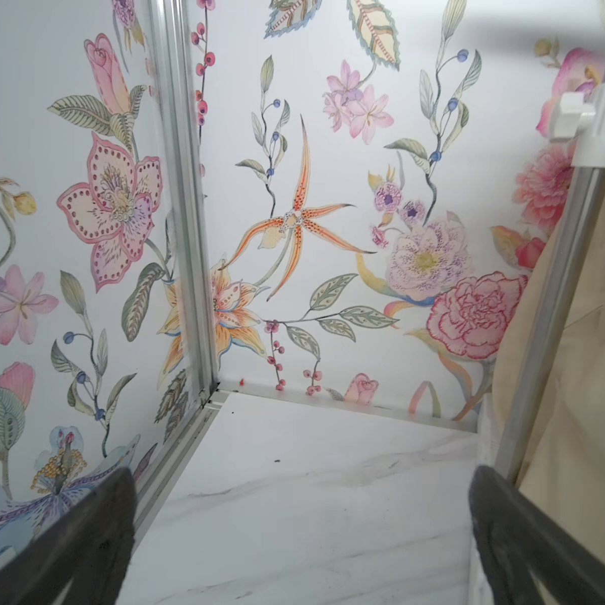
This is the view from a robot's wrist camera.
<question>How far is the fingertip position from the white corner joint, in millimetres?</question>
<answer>285</answer>
